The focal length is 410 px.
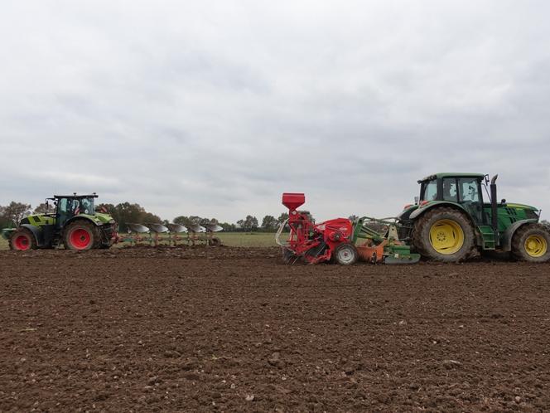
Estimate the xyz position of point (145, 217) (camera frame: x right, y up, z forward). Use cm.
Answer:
(-1000, -87, 3184)

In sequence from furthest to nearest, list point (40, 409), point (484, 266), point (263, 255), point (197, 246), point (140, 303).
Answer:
1. point (197, 246)
2. point (263, 255)
3. point (484, 266)
4. point (140, 303)
5. point (40, 409)

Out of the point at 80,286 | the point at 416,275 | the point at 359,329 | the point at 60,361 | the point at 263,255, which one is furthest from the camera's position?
the point at 263,255

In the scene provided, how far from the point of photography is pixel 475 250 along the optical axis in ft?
33.2

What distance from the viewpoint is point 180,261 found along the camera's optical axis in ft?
34.6

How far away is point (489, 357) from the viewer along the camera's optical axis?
352 cm

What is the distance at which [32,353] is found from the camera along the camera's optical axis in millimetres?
3521

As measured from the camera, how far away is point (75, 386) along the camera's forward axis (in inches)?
115

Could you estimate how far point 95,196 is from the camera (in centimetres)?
1547

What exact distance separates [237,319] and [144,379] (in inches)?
65.5

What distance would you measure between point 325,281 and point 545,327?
3438mm

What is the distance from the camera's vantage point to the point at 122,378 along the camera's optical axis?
10.0 ft

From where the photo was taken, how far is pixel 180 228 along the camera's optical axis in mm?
16616

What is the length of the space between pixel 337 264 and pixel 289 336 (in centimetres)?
591

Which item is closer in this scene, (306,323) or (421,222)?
(306,323)

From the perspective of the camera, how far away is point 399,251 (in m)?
9.78

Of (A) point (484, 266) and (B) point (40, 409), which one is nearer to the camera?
(B) point (40, 409)

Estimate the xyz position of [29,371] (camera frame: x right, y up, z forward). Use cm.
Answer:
(-189, -127, 315)

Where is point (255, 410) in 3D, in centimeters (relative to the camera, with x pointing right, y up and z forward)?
(-12, -130, 264)

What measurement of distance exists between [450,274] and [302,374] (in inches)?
224

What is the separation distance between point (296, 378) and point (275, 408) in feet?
1.54

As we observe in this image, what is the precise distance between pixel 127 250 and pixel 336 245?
750cm

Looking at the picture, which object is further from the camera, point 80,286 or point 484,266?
point 484,266
